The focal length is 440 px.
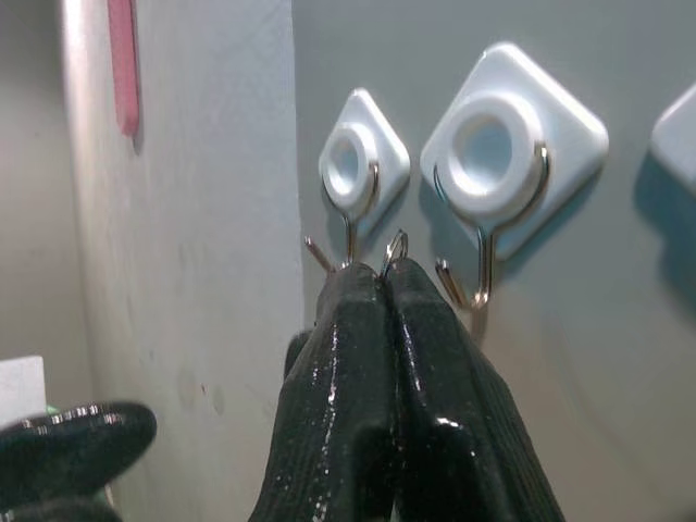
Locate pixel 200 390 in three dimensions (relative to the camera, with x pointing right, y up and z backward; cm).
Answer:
(-12.7, -11.9, -38.2)

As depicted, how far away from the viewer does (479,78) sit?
0.12 metres

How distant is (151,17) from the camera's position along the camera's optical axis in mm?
442

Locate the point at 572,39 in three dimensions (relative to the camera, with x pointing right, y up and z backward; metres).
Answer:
(0.051, 0.048, -0.100)

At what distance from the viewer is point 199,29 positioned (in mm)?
318

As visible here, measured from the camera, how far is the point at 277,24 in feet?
0.71

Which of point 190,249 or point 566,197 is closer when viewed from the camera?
point 566,197

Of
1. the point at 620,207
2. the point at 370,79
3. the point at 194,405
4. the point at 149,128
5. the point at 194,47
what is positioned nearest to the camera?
the point at 620,207

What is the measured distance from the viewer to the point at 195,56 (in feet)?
1.09

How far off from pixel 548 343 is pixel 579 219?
3.2 centimetres

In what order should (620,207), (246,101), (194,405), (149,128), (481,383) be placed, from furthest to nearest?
(149,128)
(194,405)
(246,101)
(620,207)
(481,383)

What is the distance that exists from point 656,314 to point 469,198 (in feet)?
0.16

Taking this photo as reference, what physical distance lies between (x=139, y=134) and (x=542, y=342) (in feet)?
1.79

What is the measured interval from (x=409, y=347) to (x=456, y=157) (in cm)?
7.0

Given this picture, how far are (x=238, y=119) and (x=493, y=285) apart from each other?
0.660 feet

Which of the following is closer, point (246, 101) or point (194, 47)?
point (246, 101)

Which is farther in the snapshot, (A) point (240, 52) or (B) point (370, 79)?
(A) point (240, 52)

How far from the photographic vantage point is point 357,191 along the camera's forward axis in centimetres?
16.0

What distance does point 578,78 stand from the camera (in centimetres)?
9.9

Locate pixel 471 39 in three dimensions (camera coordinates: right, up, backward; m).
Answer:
(0.034, 0.059, -0.121)

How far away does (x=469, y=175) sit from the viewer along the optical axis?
0.12 m

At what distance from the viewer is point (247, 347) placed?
0.899ft
